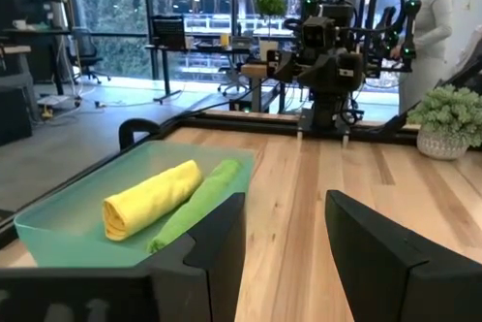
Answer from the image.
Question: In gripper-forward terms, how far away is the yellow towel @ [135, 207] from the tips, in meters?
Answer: 0.24 meters

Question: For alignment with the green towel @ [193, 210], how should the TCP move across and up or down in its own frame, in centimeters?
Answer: left 8 centimeters; down 13 centimeters

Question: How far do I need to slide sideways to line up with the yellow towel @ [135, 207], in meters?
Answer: left 0.16 meters

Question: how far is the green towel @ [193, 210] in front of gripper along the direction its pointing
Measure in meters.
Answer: 0.21 meters

